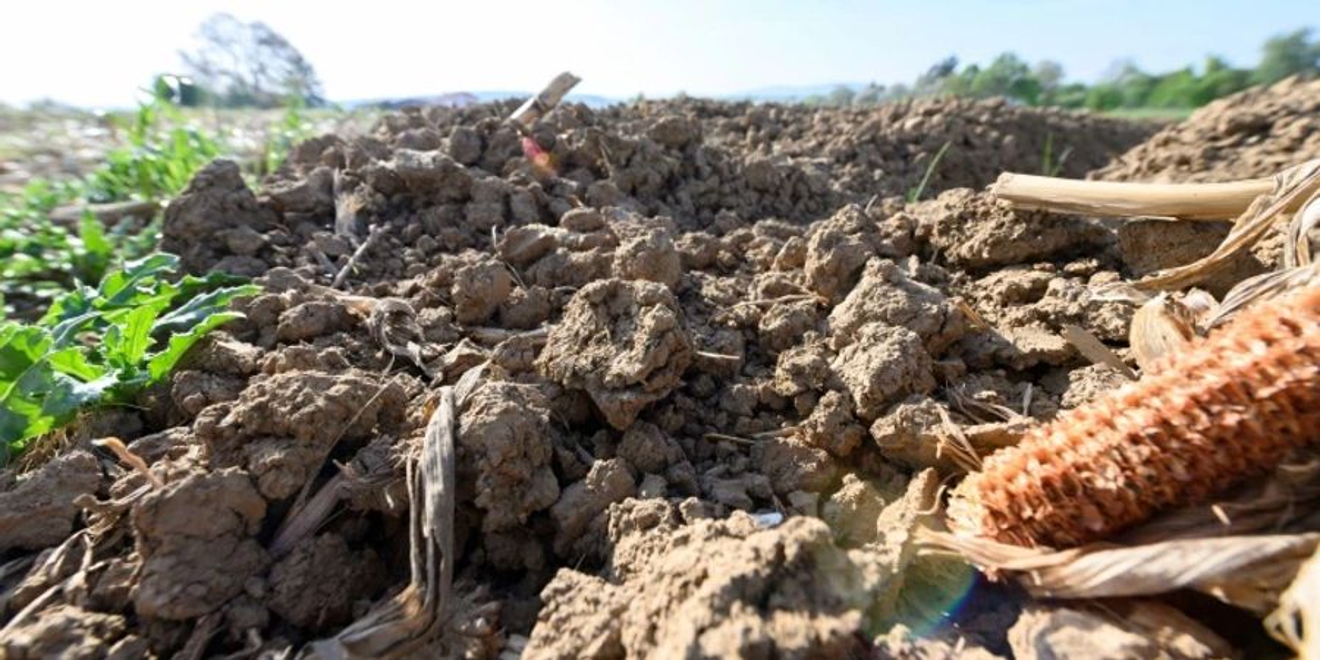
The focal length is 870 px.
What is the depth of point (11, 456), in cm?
35.7
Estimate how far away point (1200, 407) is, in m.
0.24
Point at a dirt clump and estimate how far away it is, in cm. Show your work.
Pixel: (295, 424)
Edge pixels: (210, 449), (404, 393)
Apparent size = sqrt((404 - 210)**2 + (449 - 393)**2) = 202 px
Actual size ~ 7.6 cm
Depth = focal length * actual size / apparent size = 870 * 7.6 / 202 = 32.7 cm
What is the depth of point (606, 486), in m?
0.32
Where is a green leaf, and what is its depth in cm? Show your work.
Pixel: (201, 308)
Edge pixels: (151, 330), (255, 285)
Apparent size = sqrt((255 - 151)**2 + (330 - 285)**2) = 113 px
Actual size ~ 5.5 cm
Depth = focal length * actual size / apparent size = 870 * 5.5 / 113 = 42.3 cm
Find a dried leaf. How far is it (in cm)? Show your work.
Pixel: (1096, 349)
Edge pixels: (1064, 327), (1135, 377)
Apparent size = sqrt((1135 - 1064)**2 + (377 - 327)**2) = 87 px
Actual size ~ 3.4 cm
Depth = focal length * actual size / apparent size = 870 * 3.4 / 87 = 34.0 cm
